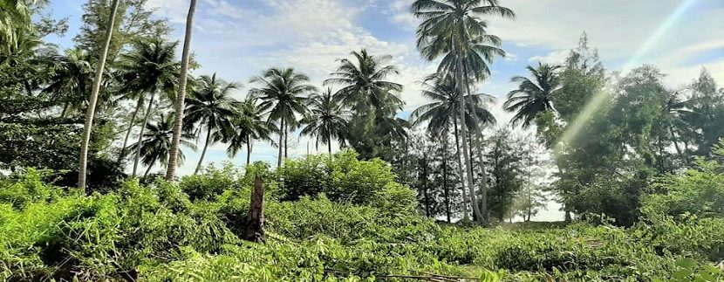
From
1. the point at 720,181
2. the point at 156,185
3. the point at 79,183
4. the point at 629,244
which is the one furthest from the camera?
the point at 79,183

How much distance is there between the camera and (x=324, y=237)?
6.48 m

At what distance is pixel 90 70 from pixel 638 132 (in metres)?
26.3

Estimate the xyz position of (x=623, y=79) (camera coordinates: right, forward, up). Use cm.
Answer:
(1266, 2164, 296)

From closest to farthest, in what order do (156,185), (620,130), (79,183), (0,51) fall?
1. (156,185)
2. (79,183)
3. (0,51)
4. (620,130)

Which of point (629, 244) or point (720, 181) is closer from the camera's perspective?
point (629, 244)

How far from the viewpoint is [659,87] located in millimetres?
21828

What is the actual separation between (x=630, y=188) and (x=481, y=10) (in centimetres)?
1063

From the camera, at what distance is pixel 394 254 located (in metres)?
4.76

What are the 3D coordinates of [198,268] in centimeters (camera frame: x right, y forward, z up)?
(-123, 336, -96)

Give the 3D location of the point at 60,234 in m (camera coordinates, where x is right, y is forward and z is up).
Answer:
(-2.79, 4.14, -0.86)

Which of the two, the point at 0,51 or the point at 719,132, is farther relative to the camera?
the point at 719,132

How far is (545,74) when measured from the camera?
2769 cm

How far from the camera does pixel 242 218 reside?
7.60 meters

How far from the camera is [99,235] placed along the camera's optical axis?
4125 millimetres

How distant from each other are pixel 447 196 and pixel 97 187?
22070mm

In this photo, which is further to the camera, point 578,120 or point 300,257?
point 578,120

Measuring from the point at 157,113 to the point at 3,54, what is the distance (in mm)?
9219

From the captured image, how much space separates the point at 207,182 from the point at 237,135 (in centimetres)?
1477

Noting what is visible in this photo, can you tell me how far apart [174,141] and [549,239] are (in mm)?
10162

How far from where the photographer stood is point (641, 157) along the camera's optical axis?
21219 millimetres

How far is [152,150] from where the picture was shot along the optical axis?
2856 centimetres

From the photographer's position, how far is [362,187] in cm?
1420
